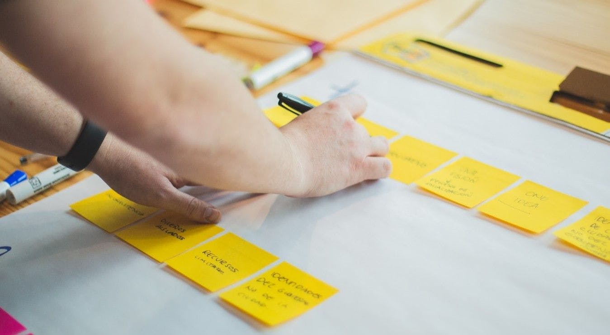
closer to viewer pixel x=156, y=68 vs the orange sticky note seen at x=279, y=294 - pixel x=156, y=68
the marker with white body seen at x=283, y=65 distance from viewpoint - 1085mm
more remote of pixel x=33, y=117 and pixel x=223, y=85 - pixel x=33, y=117
viewer distance to pixel x=425, y=167 - 890mm
